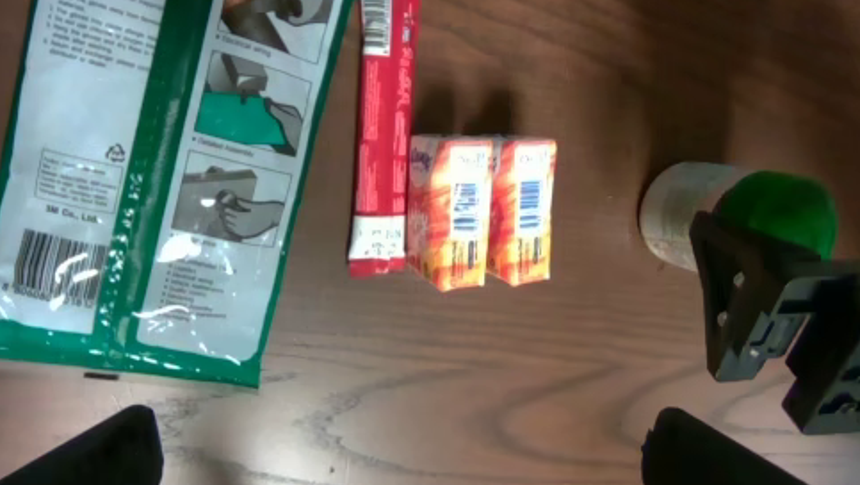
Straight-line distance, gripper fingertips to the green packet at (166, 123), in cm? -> Approx. 21.9 centimetres
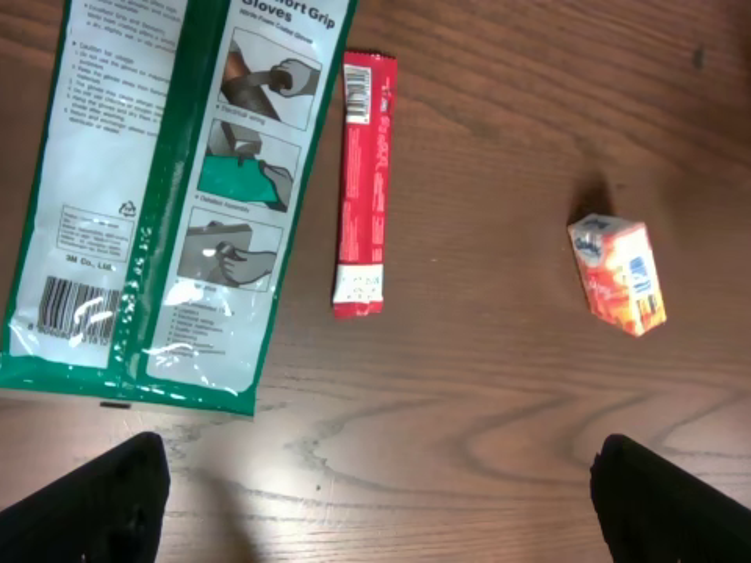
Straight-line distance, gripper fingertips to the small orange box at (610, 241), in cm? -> Approx. 28.0 centimetres
